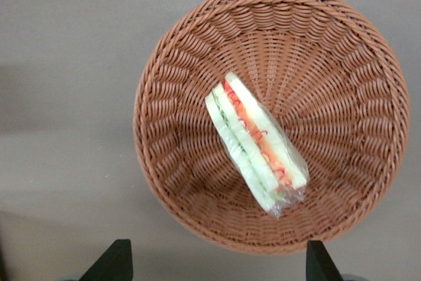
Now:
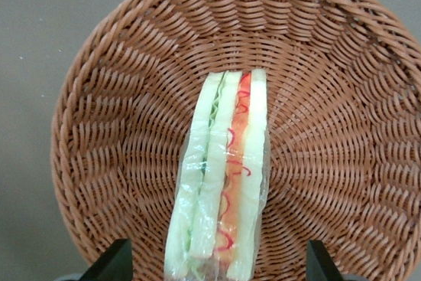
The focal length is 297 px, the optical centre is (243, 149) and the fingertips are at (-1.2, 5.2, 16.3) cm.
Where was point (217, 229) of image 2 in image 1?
[272, 170]
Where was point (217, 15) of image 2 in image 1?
[207, 40]
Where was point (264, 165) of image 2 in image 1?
[273, 123]
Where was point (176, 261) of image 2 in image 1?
[265, 200]
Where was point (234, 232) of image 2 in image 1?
[280, 164]
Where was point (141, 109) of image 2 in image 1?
[183, 120]
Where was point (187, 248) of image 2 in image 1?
[265, 190]
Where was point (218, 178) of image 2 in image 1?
[253, 147]
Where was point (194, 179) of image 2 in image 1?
[242, 157]
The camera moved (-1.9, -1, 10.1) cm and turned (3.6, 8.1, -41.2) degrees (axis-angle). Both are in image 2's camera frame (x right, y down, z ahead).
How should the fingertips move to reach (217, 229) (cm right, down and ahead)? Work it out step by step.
In image 1: (272, 170)
Lens distortion: small
With the camera's turn undone = (272, 170) rotated by (-3.6, -8.1, 41.2) degrees = (206, 187)
Parallax in y = 187 - 229 = -42 px
Pixels from centre = 187 - 149 = 38 px
Depth = (focal length * move down - pixels from centre * move ahead) / parallax = (297 * (-1) - 38 * 10.1) / (-42) = (-297 - 383.8) / (-42) = -680.8 / (-42) = 16.2 cm
Right of the camera = (x - centre x) * depth / focal length = (217 - 243) * 16.2 / 297 = -1.4 cm
Down from the camera = (y - centre y) * depth / focal length = (229 - 149) * 16.2 / 297 = 4.4 cm
Offset = (right, down, depth) - fingertips = (-1.4, 4.4, 16.2) - (-1.2, 5.2, 16.3) = (-0.2, -0.8, -0.1) cm
Would closing now pinch that exact spot? yes
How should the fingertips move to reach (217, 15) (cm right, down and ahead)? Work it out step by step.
In image 1: (207, 40)
Lens distortion: small
With the camera's turn undone = (207, 40) rotated by (-3.6, -8.1, 41.2) degrees = (243, 47)
Parallax in y = 47 - 15 = 32 px
Pixels from centre = 47 - 149 = -102 px
Depth = (focal length * move down - pixels from centre * move ahead) / parallax = (297 * (-1) - (-102) * 10.1) / 32 = (-297 - (-1030.2)) / 32 = 733.2 / 32 = 22.9 cm
Right of the camera = (x - centre x) * depth / focal length = (217 - 243) * 22.9 / 297 = -2.0 cm
Down from the camera = (y - centre y) * depth / focal length = (15 - 149) * 22.9 / 297 = -10.3 cm
Offset = (right, down, depth) - fingertips = (-2.0, -10.3, 22.9) - (-1.2, 5.2, 16.3) = (-0.8, -15.5, 6.6) cm
Would closing now pinch that exact spot? no
